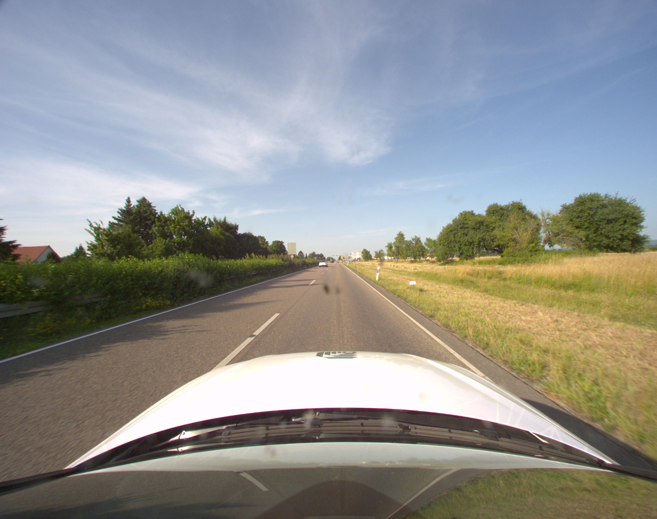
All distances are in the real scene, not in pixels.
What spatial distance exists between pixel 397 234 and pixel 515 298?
7134cm

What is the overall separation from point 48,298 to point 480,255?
153ft

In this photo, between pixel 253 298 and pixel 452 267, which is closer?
pixel 253 298

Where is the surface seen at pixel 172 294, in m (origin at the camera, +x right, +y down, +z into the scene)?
(-6.22, 1.39, 9.53)

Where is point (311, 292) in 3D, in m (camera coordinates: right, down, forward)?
(-1.03, 1.62, 11.70)

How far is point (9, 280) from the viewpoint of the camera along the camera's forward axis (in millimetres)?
5072

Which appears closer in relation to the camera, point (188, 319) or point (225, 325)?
point (225, 325)

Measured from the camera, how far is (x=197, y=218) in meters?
44.1

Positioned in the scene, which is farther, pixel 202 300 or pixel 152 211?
pixel 152 211

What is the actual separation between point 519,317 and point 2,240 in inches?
2131

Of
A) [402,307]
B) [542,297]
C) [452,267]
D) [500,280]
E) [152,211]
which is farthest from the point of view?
[152,211]

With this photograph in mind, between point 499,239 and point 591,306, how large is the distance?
125ft

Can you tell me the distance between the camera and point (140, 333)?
17.3 ft

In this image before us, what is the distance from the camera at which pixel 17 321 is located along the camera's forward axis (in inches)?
199

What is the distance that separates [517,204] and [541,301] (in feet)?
153

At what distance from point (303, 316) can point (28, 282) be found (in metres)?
6.00

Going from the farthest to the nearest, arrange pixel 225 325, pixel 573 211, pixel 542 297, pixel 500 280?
pixel 573 211 → pixel 500 280 → pixel 542 297 → pixel 225 325

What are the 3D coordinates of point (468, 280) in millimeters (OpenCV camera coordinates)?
(7965, 1323, 14518)

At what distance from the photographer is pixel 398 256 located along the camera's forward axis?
261 feet

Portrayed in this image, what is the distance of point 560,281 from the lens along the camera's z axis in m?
11.0

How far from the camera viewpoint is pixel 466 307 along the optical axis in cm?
730

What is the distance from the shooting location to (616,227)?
31376 millimetres

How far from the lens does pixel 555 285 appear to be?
10936mm
